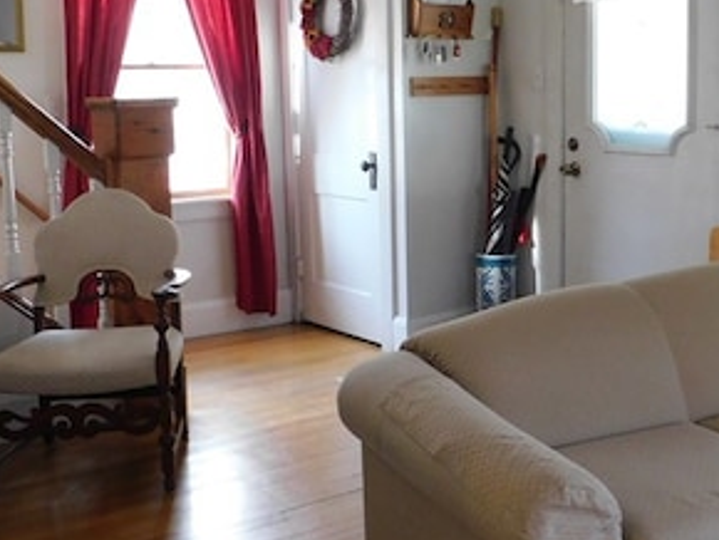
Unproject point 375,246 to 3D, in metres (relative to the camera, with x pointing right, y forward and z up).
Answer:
(0.08, 5.20, 0.12)

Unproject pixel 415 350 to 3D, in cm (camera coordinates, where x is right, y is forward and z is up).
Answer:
(13, 245, -18)

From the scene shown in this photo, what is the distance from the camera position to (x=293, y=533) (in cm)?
316

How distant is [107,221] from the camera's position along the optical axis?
153 inches

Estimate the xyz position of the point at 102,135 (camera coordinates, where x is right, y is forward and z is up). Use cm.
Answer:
(-98, 419, 53)

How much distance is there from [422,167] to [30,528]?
7.95 feet

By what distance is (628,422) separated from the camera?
94.8 inches

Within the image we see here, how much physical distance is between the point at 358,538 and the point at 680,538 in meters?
1.43

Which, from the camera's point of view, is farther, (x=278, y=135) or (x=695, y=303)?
(x=278, y=135)

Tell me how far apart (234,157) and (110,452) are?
204cm

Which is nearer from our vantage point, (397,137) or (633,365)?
(633,365)

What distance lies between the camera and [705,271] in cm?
276

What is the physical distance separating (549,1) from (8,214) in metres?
2.46

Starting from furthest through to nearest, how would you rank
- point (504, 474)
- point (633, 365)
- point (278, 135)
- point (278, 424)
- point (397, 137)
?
1. point (278, 135)
2. point (397, 137)
3. point (278, 424)
4. point (633, 365)
5. point (504, 474)

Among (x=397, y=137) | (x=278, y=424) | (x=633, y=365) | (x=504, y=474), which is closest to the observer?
(x=504, y=474)

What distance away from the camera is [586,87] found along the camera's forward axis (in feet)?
15.1

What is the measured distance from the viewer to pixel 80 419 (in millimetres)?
3574

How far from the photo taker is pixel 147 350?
11.8 ft

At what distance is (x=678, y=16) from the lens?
4.13 meters

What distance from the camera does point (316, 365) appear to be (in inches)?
197

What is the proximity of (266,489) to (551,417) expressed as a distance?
1414 millimetres

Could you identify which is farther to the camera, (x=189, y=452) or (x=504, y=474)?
(x=189, y=452)

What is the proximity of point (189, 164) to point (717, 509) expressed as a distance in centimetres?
406
